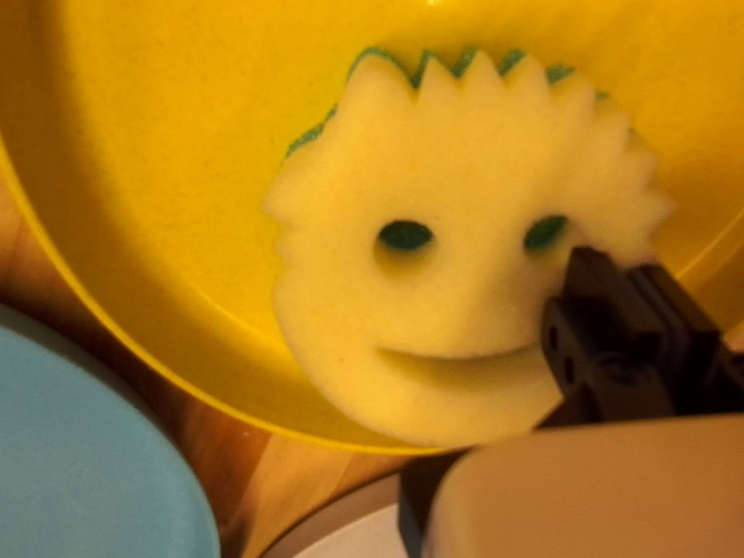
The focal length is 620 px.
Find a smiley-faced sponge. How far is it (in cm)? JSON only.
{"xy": [411, 302], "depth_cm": 15.1}
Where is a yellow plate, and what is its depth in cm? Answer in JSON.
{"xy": [144, 214], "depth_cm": 17.1}
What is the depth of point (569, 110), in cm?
13.4
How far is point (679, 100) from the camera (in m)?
0.186
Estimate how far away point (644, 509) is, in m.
0.068
